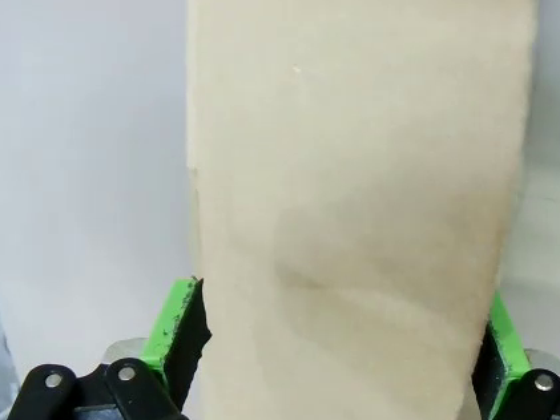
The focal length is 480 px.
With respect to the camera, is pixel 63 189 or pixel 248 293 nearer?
pixel 248 293

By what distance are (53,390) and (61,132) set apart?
0.312 m

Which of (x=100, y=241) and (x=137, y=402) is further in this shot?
(x=100, y=241)

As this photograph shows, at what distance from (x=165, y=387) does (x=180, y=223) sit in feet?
0.764

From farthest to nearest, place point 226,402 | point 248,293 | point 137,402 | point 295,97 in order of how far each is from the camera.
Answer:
point 226,402 > point 248,293 > point 295,97 > point 137,402

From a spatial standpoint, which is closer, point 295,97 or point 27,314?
point 295,97

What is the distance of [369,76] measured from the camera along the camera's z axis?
0.108 meters

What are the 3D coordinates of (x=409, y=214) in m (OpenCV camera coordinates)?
(0.031, 0.001, 0.112)

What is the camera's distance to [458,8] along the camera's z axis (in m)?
0.089

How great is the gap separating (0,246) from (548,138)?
0.503 metres

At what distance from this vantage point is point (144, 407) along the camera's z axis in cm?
8.9

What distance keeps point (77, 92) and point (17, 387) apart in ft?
8.438

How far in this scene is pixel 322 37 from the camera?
0.114 metres

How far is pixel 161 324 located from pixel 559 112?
20.0 centimetres

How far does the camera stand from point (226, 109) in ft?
0.478

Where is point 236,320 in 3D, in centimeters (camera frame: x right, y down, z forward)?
(-1.6, 4.0, 17.2)

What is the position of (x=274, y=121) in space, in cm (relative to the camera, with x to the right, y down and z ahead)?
(-0.2, -2.5, 13.3)

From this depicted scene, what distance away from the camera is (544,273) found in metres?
0.231

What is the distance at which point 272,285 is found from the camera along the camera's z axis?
152mm

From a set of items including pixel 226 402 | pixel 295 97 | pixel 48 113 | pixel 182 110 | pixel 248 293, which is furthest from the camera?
pixel 48 113

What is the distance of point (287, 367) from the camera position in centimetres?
15.8

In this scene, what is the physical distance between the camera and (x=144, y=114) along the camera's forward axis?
0.316 meters
